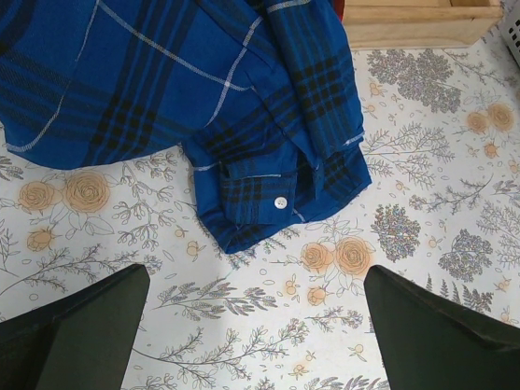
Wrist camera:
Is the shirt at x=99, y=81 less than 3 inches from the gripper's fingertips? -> No.
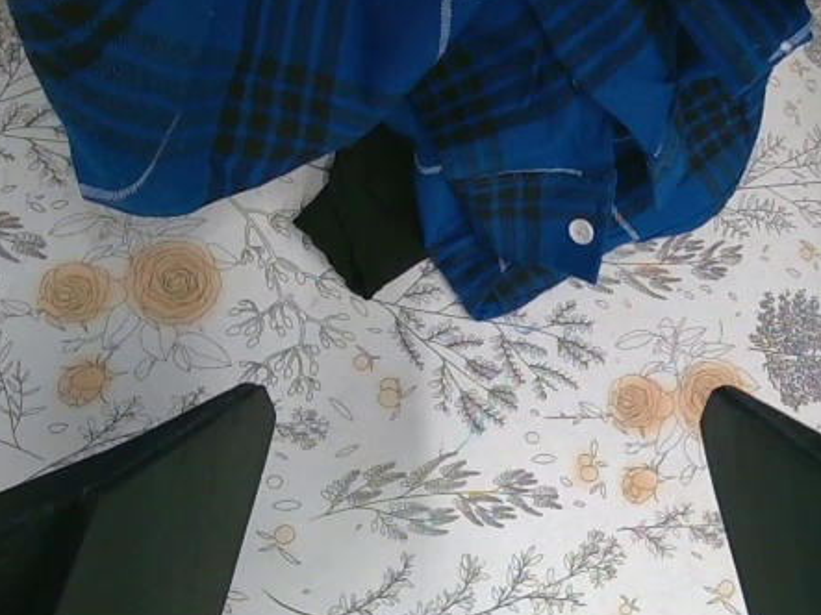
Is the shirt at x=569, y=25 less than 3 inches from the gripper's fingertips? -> No.
